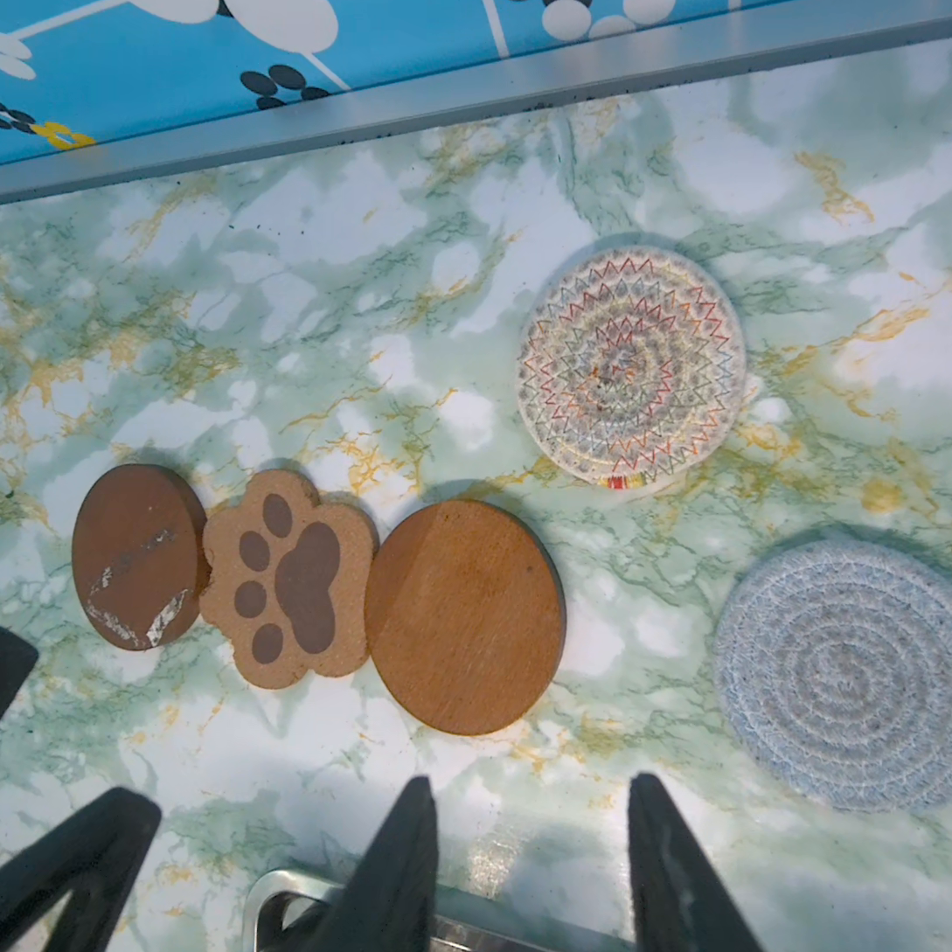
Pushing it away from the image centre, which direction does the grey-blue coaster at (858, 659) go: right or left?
right
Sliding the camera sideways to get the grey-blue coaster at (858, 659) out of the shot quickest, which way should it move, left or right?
left
